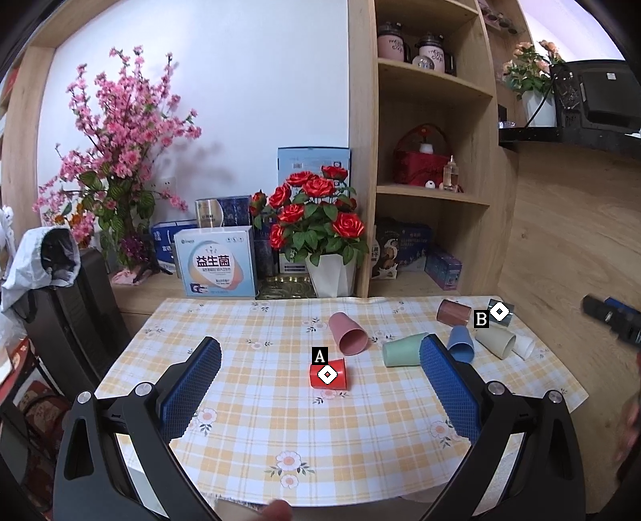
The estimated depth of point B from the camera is 59.5 centimetres.
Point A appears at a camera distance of 42.2 centimetres.
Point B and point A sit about 56.5 centimetres from each other.
